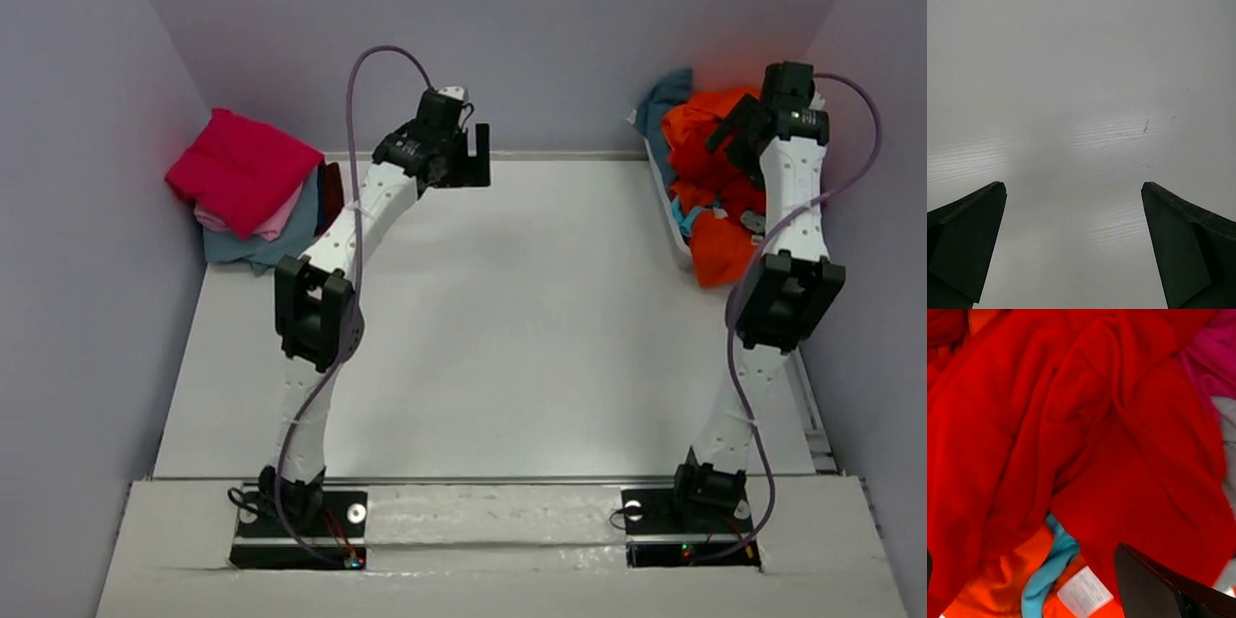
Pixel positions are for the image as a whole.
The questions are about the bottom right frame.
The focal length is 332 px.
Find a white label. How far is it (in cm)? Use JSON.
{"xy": [1084, 594], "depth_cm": 21.3}
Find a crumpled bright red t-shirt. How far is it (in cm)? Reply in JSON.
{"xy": [1041, 432], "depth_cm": 17.8}
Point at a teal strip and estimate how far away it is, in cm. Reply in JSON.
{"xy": [1041, 600], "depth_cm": 22.4}
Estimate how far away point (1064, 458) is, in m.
0.18
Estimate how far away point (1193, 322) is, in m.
0.17
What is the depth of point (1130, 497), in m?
0.18
